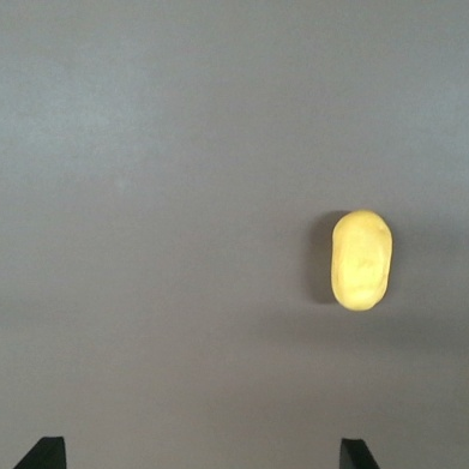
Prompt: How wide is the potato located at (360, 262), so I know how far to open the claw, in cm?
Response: 5 centimeters

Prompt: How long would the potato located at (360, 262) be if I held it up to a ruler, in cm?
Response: 9 centimeters

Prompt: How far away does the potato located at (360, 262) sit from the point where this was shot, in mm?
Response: 406 millimeters

